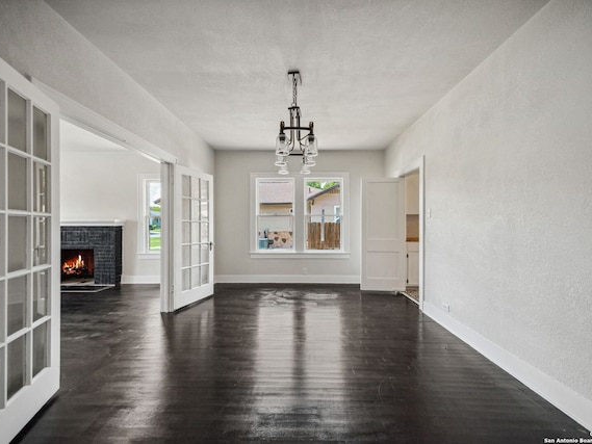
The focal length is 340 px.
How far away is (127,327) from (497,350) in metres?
3.94

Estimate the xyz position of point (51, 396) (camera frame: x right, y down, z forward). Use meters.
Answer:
(-1.69, 1.21, 2.36)

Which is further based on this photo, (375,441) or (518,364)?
(518,364)

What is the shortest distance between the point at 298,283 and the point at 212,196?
2.46 m

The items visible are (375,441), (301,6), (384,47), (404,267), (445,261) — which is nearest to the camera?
(375,441)

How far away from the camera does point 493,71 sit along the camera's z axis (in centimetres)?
290

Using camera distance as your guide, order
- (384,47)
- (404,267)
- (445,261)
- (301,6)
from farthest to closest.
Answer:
1. (404,267)
2. (445,261)
3. (384,47)
4. (301,6)

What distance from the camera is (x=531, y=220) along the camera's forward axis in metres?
2.46

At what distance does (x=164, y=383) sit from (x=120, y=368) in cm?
56

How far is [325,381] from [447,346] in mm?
1486

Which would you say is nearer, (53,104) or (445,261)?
(53,104)

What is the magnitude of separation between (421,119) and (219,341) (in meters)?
3.88

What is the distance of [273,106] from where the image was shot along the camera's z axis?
423 cm

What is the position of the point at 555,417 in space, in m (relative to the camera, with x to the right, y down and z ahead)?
(1.64, 1.24, 2.11)

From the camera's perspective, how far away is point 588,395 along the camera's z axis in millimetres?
1985

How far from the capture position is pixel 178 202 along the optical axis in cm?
478

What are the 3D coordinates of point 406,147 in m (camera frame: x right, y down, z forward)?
(1.78, -1.21, 5.39)

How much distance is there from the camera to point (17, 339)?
6.51 feet

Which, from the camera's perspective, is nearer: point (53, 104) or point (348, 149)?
point (53, 104)

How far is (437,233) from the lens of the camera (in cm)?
419

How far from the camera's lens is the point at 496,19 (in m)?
2.39

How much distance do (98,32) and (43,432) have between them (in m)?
2.77

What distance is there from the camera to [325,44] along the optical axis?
9.00 feet
